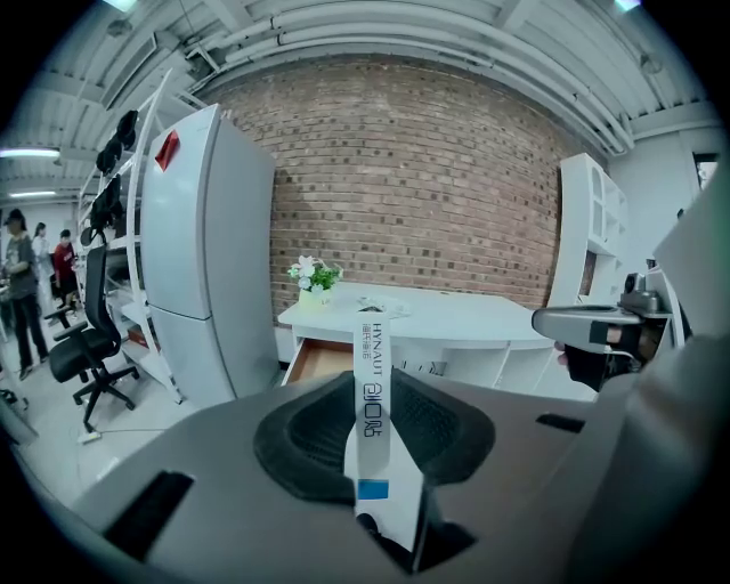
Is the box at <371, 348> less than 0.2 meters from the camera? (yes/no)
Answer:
yes
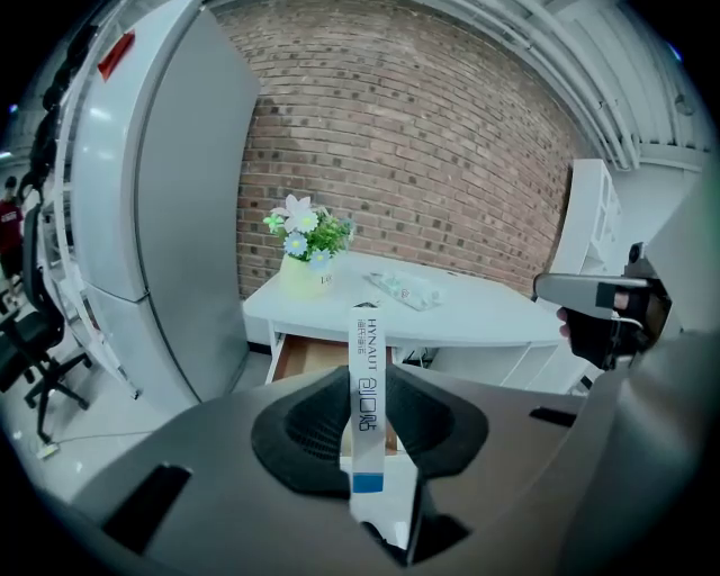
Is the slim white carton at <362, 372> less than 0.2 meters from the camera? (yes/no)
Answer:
yes
